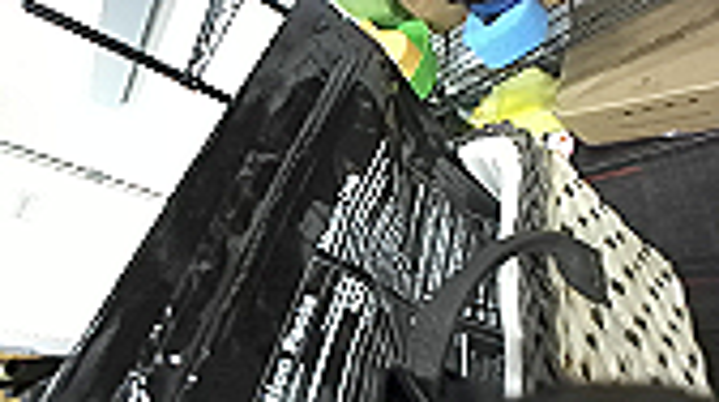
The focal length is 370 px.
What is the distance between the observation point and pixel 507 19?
1.603ft

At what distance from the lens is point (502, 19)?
19.38 inches
